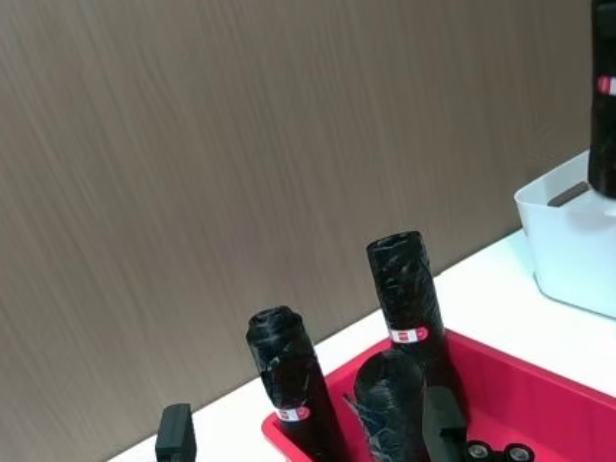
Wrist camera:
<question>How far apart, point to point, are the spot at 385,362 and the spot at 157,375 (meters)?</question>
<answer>0.338 meters</answer>
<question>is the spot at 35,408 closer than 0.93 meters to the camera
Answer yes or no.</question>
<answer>yes</answer>
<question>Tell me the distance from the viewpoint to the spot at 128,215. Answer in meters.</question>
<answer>0.523 meters</answer>
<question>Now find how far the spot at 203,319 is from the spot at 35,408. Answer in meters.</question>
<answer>0.176 meters</answer>
